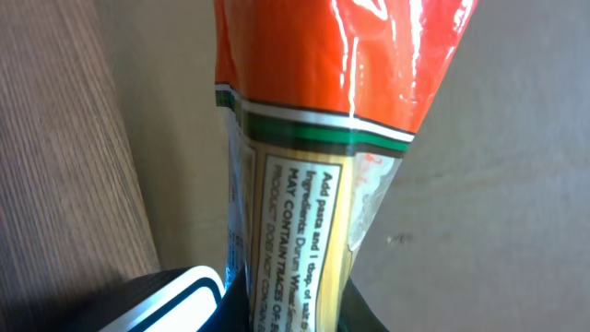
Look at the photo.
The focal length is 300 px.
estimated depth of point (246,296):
7 centimetres
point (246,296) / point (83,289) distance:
21 centimetres
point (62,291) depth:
20 centimetres
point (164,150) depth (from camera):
29 centimetres
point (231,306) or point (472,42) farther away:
point (472,42)
